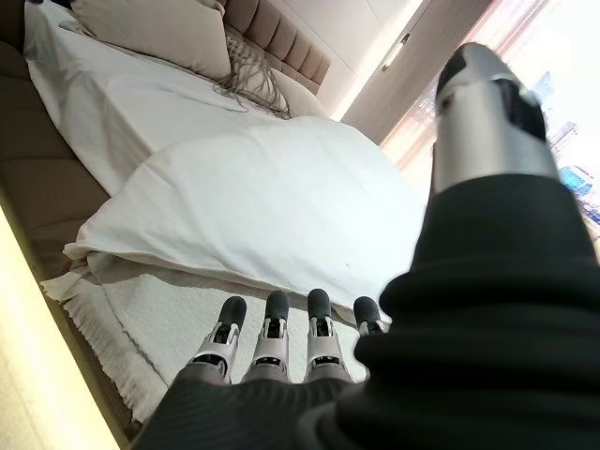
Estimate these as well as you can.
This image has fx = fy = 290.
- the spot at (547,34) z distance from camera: 233 centimetres
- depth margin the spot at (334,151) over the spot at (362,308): 77 centimetres
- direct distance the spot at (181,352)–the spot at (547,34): 339 centimetres
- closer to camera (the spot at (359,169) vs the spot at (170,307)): The spot at (170,307)
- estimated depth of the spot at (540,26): 234 centimetres
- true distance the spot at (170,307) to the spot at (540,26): 336 centimetres
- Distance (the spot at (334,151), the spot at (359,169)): 10 centimetres
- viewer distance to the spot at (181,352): 39 centimetres
